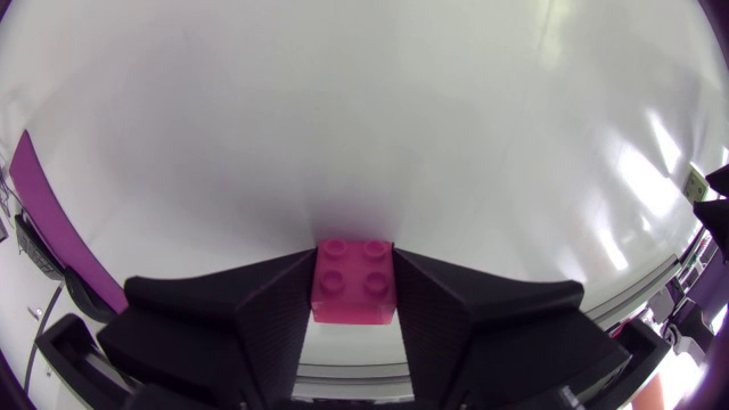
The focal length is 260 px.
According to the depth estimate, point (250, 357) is 0.042 m from the camera.
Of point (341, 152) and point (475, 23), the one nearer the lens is point (475, 23).
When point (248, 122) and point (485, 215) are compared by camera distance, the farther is point (485, 215).
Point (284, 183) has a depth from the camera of 0.095 m.
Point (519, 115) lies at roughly 0.076 m from the camera.
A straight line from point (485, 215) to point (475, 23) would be 0.078 m long.
